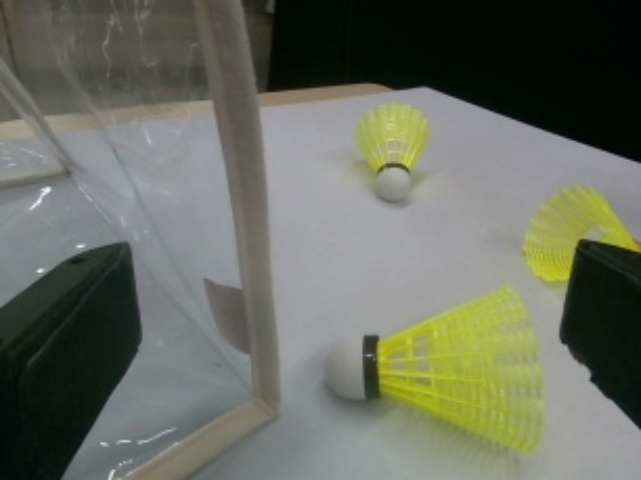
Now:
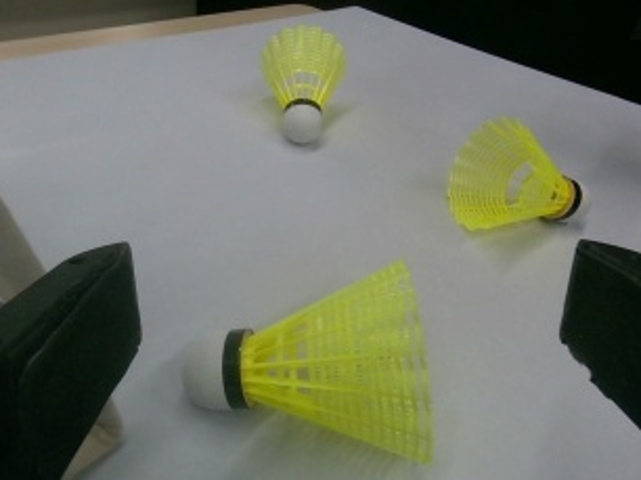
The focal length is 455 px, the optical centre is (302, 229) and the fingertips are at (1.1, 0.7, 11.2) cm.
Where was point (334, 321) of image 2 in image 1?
[456, 327]
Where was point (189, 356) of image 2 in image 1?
[331, 351]
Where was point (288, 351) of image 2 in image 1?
[417, 349]
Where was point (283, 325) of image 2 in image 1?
[410, 332]
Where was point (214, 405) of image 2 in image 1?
[351, 393]
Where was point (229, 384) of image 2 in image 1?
[368, 374]
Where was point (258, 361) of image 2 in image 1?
[391, 357]
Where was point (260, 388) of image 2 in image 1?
[391, 380]
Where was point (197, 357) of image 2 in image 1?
[340, 351]
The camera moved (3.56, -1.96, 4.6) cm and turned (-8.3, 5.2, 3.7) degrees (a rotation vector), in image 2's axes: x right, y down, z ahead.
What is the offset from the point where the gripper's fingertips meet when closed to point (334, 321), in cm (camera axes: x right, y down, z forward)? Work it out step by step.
Same point in image 1: (456, 327)
Lens distortion: small
Corrected for the turn = (456, 327) rotated by (8.3, -5.2, -3.7) degrees = (412, 250)
Shift in x = 412 - 334 = 78 px
Pixels from centre = 412 - 302 = 110 px
Depth = (focal length * move right - pixels from centre * move ahead) / shift = (455 * 3.56 - 110 * 4.6) / 78 = (1619.8 - 506) / 78 = 1113.8 / 78 = 14.3 cm
Right of the camera = (x - centre x) * depth / focal length = (334 - 302) * 14.3 / 455 = 1.0 cm
Down from the camera = (y - centre y) * depth / focal length = (321 - 229) * 14.3 / 455 = 2.9 cm
From the fingertips = (right, down, depth) - fingertips = (1.0, 2.9, 14.3) - (1.1, 0.7, 11.2) = (-0.1, 2.2, 3.1) cm
Would closing now pinch that exact spot? no
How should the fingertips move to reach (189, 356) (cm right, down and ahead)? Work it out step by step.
Same point in image 1: (331, 351)
Lens distortion: small
Corrected for the turn = (331, 351) rotated by (8.3, -5.2, -3.7) degrees = (295, 282)
Shift in x = 295 - 189 = 106 px
Pixels from centre = 295 - 302 = -7 px
Depth = (focal length * move right - pixels from centre * move ahead) / shift = (455 * 3.56 - (-7) * 4.6) / 106 = (1619.8 - (-32.2)) / 106 = 1652 / 106 = 15.6 cm
Right of the camera = (x - centre x) * depth / focal length = (189 - 302) * 15.6 / 455 = -3.9 cm
Down from the camera = (y - centre y) * depth / focal length = (356 - 229) * 15.6 / 455 = 4.4 cm
From the fingertips = (right, down, depth) - fingertips = (-3.9, 4.4, 15.6) - (1.1, 0.7, 11.2) = (-5.0, 3.7, 4.4) cm
Would closing now pinch that exact spot? no
